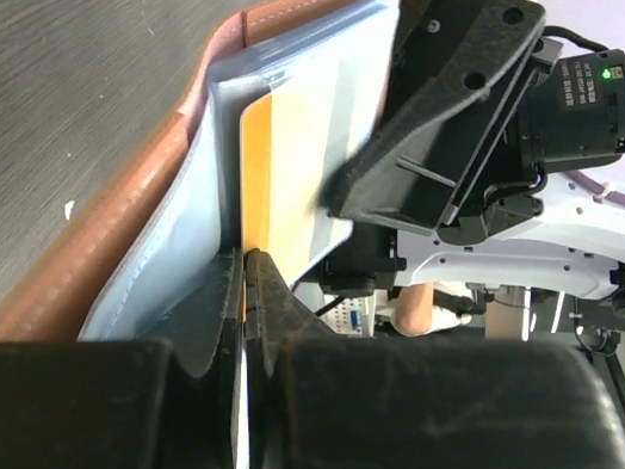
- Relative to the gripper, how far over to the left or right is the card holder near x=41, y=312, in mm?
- 29 millimetres left
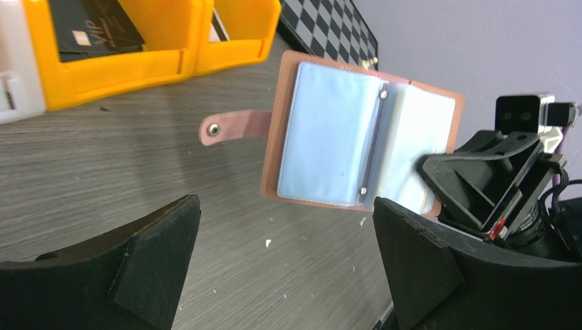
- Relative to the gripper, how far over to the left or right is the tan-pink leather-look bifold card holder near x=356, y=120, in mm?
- 49 millimetres right
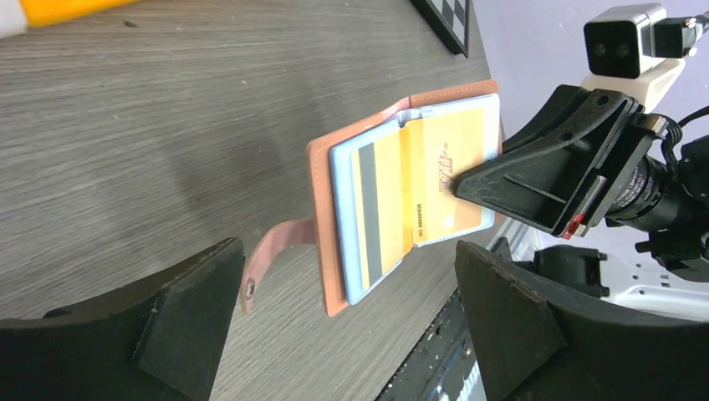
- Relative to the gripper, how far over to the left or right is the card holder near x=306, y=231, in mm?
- 22 millimetres left
